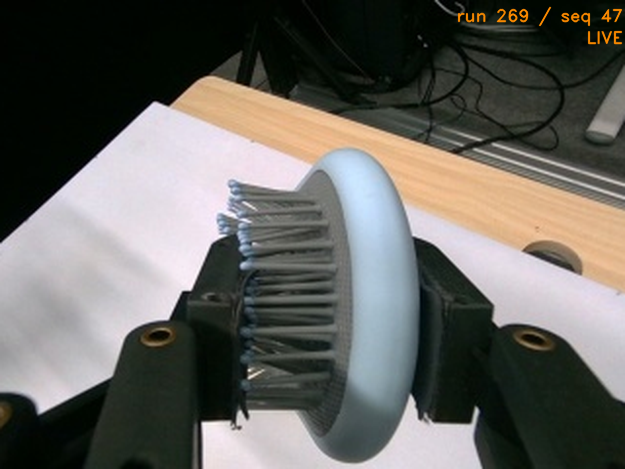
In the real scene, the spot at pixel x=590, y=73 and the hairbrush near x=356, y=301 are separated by 168cm, point to point.
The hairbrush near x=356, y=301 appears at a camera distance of 8cm.
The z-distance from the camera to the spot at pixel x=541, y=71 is 147cm.
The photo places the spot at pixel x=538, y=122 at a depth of 136cm.
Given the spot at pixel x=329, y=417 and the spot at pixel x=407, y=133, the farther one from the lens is the spot at pixel x=407, y=133.
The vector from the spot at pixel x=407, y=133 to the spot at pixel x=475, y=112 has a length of 23cm.
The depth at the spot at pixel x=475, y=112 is 143cm.
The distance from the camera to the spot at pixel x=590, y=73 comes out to 142cm.
